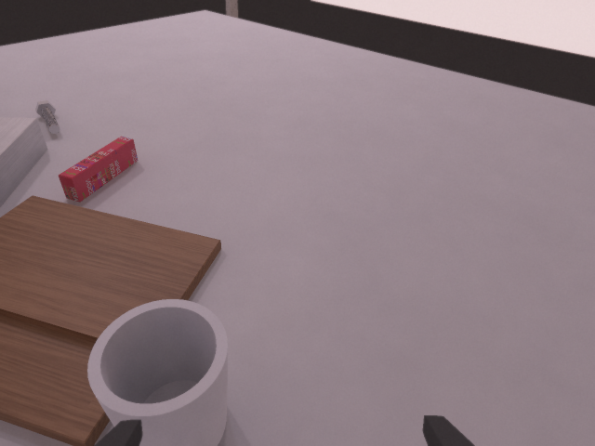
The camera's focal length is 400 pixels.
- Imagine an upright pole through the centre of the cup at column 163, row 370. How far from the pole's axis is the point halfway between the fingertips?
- 58 millimeters
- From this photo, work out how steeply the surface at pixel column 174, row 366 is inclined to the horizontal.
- 86°
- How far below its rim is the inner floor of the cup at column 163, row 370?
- 52 millimeters
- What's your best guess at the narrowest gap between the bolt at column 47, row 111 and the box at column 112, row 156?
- 83 millimeters
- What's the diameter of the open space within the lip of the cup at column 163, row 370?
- 42 millimeters
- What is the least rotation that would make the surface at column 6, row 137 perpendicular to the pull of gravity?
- 0°
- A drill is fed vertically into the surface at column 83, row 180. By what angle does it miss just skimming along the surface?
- 0°
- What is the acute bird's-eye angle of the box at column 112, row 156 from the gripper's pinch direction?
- 69°
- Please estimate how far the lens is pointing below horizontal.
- 38°
